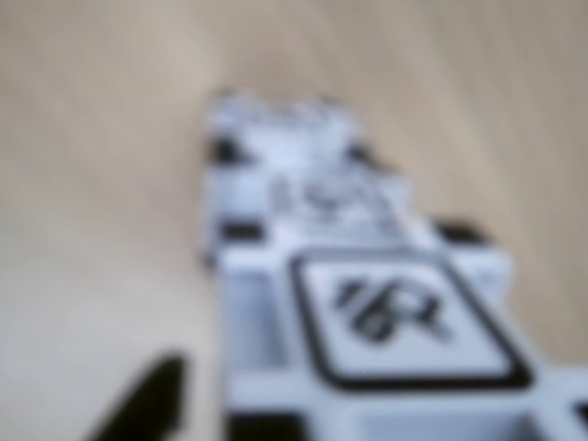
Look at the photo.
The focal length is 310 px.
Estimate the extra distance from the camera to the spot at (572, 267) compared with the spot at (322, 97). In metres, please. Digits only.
0.077
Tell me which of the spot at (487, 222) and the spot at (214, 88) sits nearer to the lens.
spot at (214, 88)
